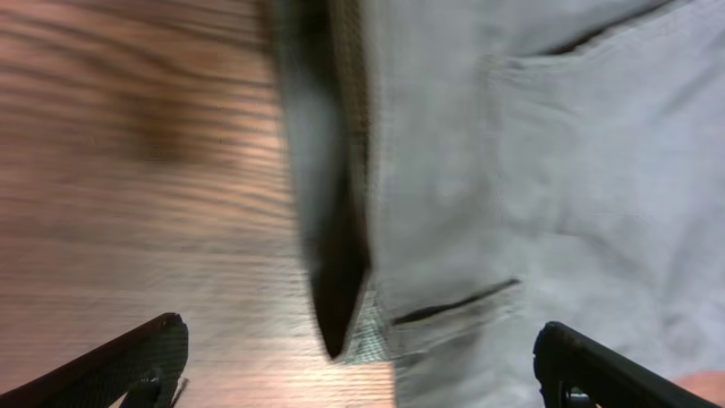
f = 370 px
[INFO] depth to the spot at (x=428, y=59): 14.3 cm
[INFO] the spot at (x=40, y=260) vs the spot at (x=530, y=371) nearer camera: The spot at (x=40, y=260)
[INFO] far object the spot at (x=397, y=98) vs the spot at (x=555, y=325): The spot at (x=397, y=98)
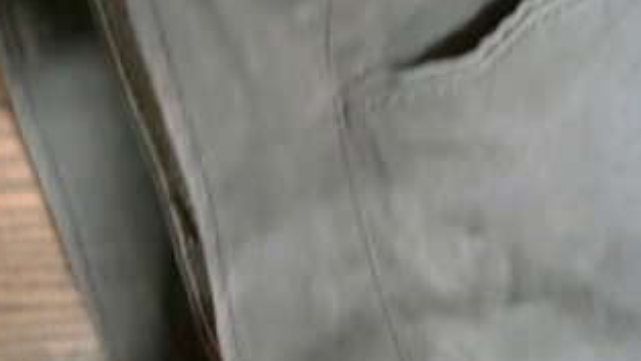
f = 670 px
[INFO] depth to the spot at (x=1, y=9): 13.4 cm
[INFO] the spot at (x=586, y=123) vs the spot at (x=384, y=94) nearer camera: The spot at (x=384, y=94)
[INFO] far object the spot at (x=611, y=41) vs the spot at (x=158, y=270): The spot at (x=611, y=41)
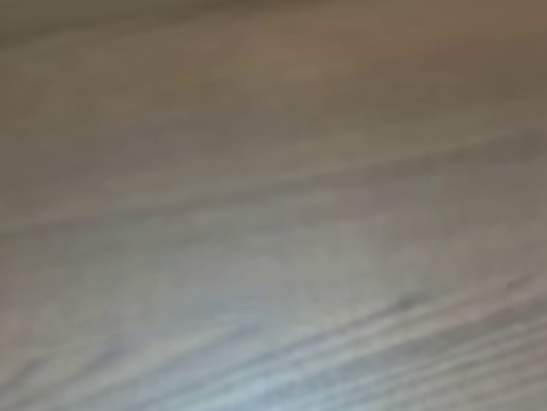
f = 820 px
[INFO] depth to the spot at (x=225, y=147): 55.8 cm
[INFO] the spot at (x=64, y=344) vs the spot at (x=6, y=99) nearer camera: The spot at (x=64, y=344)
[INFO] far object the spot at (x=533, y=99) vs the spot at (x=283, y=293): The spot at (x=533, y=99)
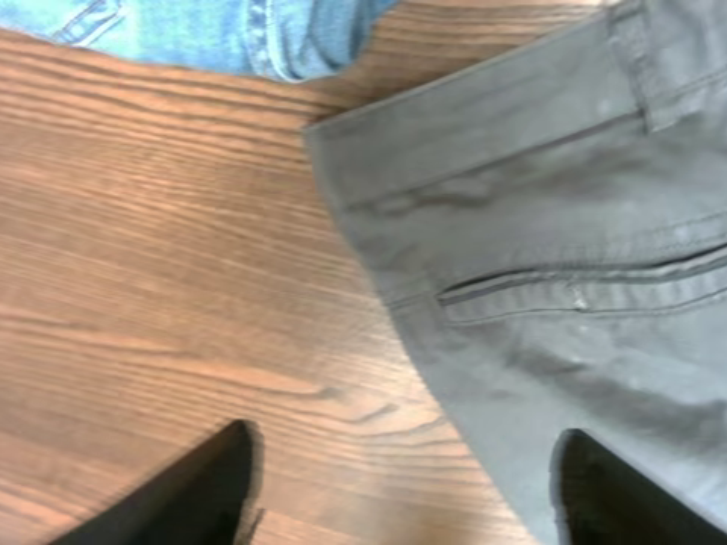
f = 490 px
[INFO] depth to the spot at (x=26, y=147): 28.6 cm
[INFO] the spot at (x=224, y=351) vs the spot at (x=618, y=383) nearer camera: The spot at (x=618, y=383)
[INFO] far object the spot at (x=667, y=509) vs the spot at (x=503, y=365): The spot at (x=503, y=365)
